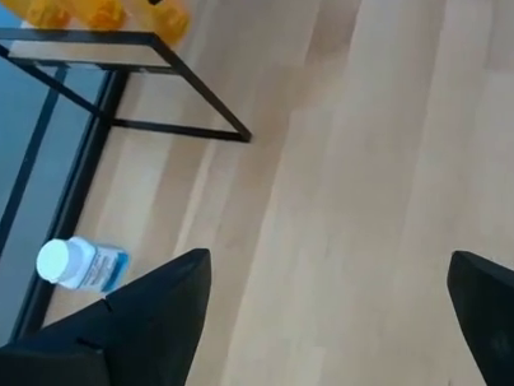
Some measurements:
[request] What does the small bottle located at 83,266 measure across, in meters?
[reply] ~0.049 m.
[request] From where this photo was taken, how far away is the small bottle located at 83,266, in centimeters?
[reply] ~41.1 cm.
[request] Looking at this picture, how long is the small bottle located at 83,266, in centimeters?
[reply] ~8.6 cm.
